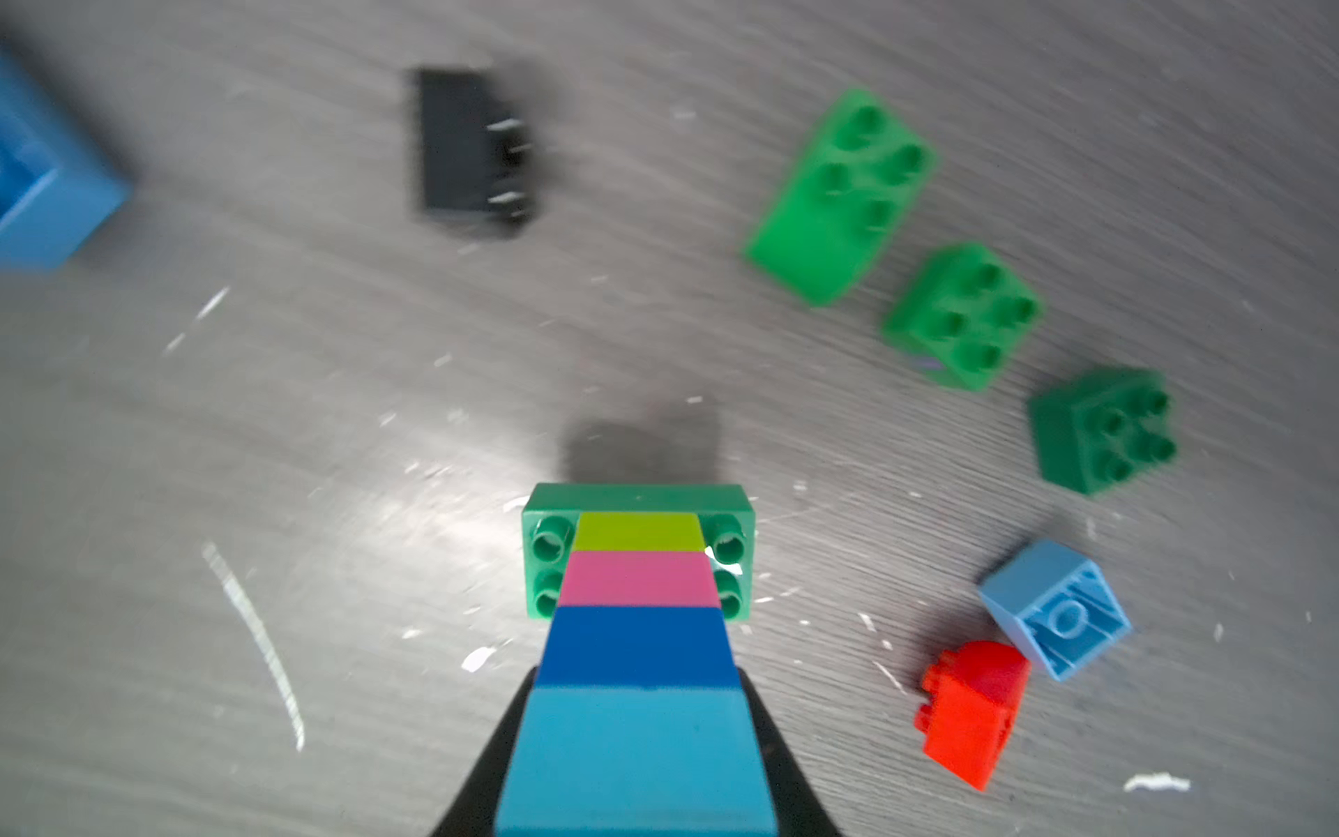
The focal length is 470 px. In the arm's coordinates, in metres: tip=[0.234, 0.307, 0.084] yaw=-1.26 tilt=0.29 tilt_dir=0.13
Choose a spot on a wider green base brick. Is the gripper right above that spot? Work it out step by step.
Wider green base brick: at (1099, 420)
Spot straight below the gripper: (638, 534)
Gap right in the picture ≈ 0.149 m
Gap up in the picture ≈ 0.041 m
Picture right, in the arm's axes = (cos(yaw), sin(yaw)) = (cos(-1.26), sin(-1.26)) = (0.306, -0.952)
Picture up, in the arm's axes = (-sin(yaw), cos(yaw)) = (0.952, 0.306)
Move = gap right × picture right + gap up × picture up = 0.149 × (0.306, -0.952) + 0.041 × (0.952, 0.306) = (0.085, -0.129) m
New position = tip + move = (0.234, 0.307) + (0.085, -0.129) = (0.319, 0.178) m
Distance to move = √(0.085² + (-0.129)²) = 0.154 m
Lined up (within 0.02 m)? 0.154 ≥ 0.02, so no
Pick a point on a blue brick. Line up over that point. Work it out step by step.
Blue brick: at (1053, 602)
Spot straight below the gripper: (638, 534)
Gap right in the picture ≈ 0.147 m
Gap up in the picture ≈ -0.021 m
Picture right, in the arm's axes = (cos(yaw), sin(yaw)) = (cos(-1.26), sin(-1.26)) = (0.306, -0.952)
Picture up, in the arm's axes = (-sin(yaw), cos(yaw)) = (0.952, 0.306)
Move = gap right × picture right + gap up × picture up = 0.147 × (0.306, -0.952) + (-0.021) × (0.952, 0.306) = (0.025, -0.146) m
New position = tip + move = (0.234, 0.307) + (0.025, -0.146) = (0.259, 0.161) m
Distance to move = √(0.025² + (-0.146)²) = 0.148 m
Lined up before moving (within 0.02 m)? 0.148 ≥ 0.02, so no
